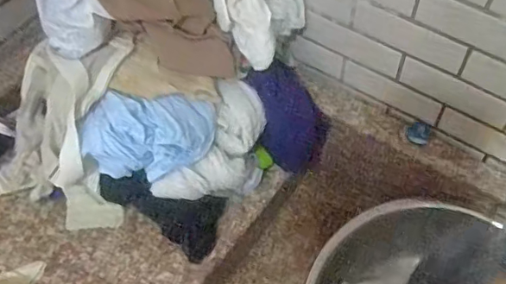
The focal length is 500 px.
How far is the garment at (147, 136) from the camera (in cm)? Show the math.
Edge pixels: (80, 131), (214, 140)
Physical span: about 16.0 cm
Span in the image = sqrt((214 - 80)^2 + (140 - 131)^2) = 134 px
Depth = focal length * physical span / span in the image = 500 * 16.0 / 134 = 59.7 cm
